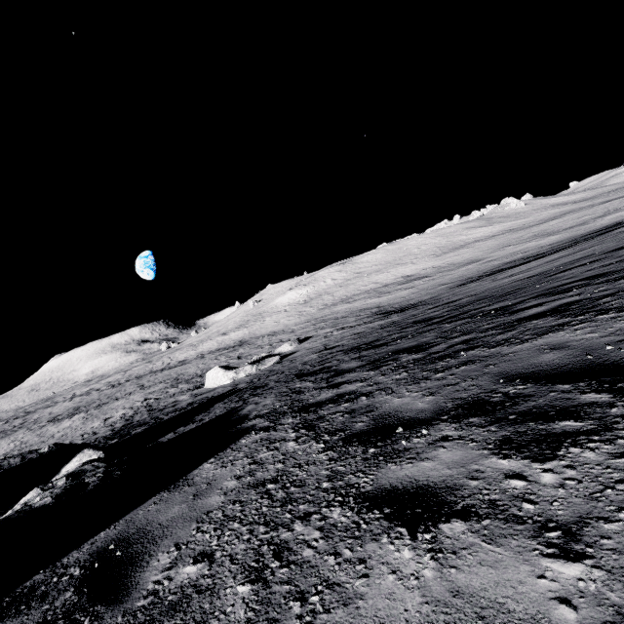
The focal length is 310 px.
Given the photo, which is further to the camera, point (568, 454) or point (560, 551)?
point (568, 454)

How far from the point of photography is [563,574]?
1142 millimetres

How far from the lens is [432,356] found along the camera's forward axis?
5.25 meters

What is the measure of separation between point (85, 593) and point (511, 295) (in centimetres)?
1000

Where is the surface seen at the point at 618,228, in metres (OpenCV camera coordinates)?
(19.81, -5.39, 20.16)

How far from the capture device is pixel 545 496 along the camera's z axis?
151cm

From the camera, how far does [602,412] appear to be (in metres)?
1.99

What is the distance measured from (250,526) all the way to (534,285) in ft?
32.6

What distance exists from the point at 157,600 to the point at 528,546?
2.06 m

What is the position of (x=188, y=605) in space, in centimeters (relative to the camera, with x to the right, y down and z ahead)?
(-68, 162, 172)

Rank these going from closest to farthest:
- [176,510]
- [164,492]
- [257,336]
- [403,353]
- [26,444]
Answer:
[176,510]
[164,492]
[403,353]
[26,444]
[257,336]

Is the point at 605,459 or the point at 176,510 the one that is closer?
the point at 605,459

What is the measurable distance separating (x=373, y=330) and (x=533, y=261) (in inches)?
493

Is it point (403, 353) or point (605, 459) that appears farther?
point (403, 353)

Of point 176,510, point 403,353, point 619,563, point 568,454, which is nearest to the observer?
point 619,563

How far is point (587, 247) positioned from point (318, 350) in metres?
14.1

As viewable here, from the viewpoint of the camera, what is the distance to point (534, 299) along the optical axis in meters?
6.75

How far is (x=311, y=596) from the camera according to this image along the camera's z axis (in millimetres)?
1474

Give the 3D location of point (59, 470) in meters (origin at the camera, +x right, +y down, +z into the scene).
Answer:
(-5.82, 3.66, 7.21)

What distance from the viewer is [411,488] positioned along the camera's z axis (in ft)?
6.46

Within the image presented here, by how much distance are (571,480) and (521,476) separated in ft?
0.74

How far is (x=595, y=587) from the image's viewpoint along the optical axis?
3.49 feet

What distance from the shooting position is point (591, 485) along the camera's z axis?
148 cm
